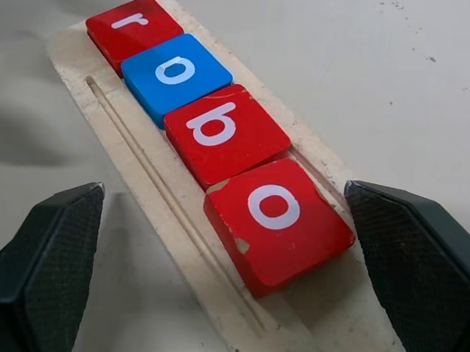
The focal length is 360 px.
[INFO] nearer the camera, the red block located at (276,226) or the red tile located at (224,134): The red block
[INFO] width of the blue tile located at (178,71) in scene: 3.2 centimetres
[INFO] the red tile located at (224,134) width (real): 3.1 centimetres
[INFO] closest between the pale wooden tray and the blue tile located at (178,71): The pale wooden tray
